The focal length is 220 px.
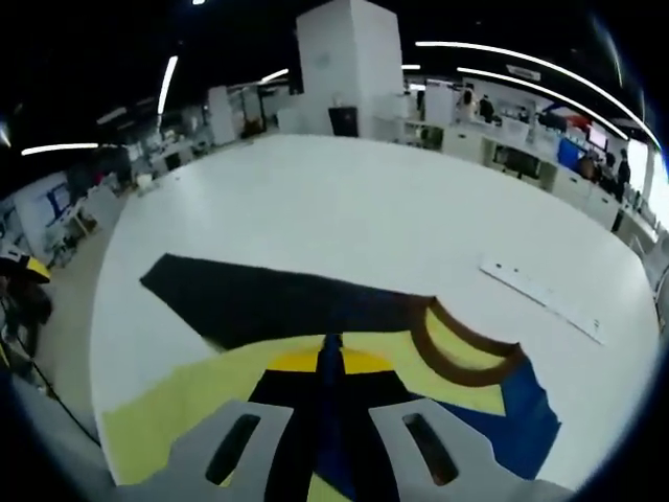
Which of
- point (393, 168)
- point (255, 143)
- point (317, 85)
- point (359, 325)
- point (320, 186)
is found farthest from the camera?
point (317, 85)

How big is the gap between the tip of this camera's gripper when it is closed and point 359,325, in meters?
0.098

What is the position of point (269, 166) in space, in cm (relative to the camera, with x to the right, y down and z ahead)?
(-22.3, -30.8, 74.6)

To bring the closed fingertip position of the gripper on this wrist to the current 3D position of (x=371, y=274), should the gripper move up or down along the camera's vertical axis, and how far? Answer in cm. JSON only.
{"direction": "up", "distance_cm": 2.5}

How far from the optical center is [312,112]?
2.700 m

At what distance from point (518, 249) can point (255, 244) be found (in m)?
0.462

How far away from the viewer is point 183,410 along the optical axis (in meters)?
0.142

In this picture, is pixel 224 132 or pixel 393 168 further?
pixel 224 132

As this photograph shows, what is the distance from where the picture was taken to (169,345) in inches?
8.12

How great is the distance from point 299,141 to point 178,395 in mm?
1203

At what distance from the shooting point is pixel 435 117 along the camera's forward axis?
1.729 meters

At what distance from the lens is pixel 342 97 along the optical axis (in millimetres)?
2254

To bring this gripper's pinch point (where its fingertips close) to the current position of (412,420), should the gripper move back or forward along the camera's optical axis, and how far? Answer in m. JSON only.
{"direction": "back", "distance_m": 0.076}

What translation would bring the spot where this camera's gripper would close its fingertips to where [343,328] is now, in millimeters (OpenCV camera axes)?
(2, 25, 92)

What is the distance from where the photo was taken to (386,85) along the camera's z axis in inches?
87.33

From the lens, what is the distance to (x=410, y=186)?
49.6 centimetres

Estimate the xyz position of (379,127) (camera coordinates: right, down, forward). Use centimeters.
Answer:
(62.9, -157.9, 245.5)

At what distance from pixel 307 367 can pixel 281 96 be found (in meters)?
8.169

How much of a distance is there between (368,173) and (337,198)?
0.595 feet

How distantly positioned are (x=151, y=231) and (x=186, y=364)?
476 mm

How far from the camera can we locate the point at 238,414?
0.052 meters

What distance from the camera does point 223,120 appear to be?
5461mm

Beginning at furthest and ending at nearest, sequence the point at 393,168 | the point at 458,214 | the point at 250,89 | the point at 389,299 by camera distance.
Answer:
1. the point at 250,89
2. the point at 393,168
3. the point at 458,214
4. the point at 389,299

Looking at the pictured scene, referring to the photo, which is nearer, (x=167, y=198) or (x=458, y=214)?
(x=458, y=214)

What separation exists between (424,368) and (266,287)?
0.688ft

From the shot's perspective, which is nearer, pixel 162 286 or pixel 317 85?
pixel 162 286

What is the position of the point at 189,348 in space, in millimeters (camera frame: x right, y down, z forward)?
(-167, 116, 205)
